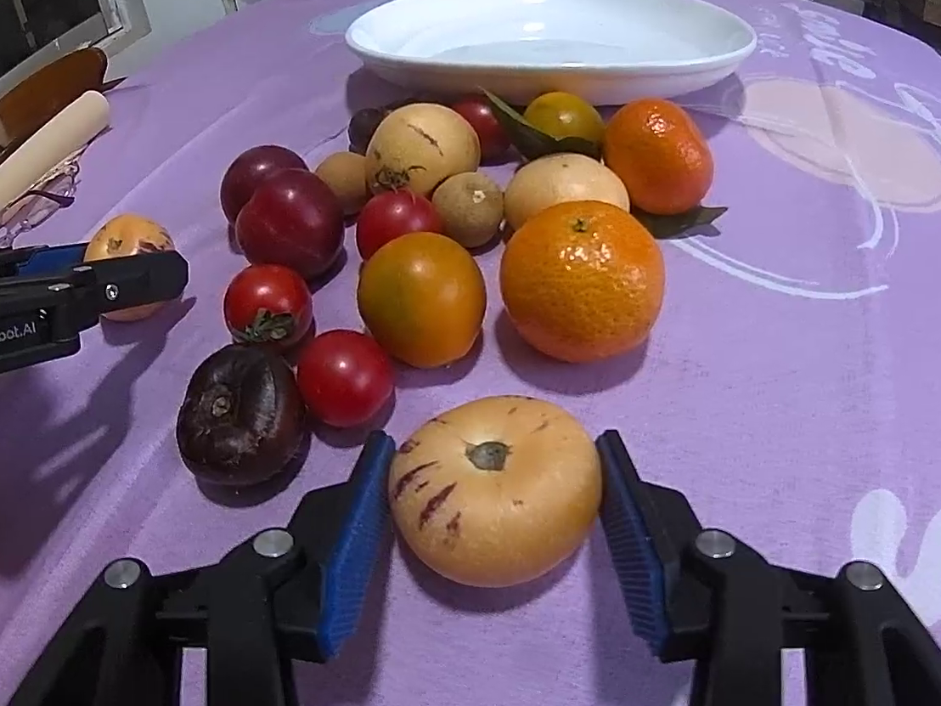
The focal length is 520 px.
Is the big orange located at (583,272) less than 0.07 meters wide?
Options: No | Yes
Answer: Yes
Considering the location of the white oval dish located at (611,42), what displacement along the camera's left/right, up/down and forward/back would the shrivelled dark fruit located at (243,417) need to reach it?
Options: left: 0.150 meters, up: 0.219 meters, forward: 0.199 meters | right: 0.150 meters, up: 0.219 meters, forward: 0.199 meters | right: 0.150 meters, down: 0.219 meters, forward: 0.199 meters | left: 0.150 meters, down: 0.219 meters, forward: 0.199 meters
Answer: right: 0.150 meters, up: 0.219 meters, forward: 0.199 meters
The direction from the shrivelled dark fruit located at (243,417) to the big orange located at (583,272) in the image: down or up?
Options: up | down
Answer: up
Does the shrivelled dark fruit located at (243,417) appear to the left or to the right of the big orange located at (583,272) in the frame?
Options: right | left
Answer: left
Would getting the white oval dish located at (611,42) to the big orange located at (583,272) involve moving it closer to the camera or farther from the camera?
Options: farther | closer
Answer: closer
